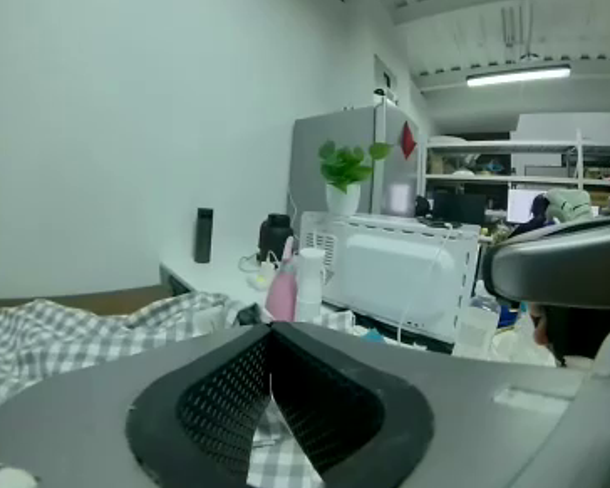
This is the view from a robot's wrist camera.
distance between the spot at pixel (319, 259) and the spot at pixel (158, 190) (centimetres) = 70.1
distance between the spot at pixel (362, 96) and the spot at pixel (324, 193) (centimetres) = 87.5
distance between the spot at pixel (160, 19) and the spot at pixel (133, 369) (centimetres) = 117.4
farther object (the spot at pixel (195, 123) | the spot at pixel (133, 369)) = spot at pixel (195, 123)
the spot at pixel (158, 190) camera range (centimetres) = 83.9
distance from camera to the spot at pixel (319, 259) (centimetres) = 51.8
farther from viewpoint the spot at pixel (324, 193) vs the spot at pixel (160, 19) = spot at pixel (324, 193)
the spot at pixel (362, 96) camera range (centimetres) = 154.7
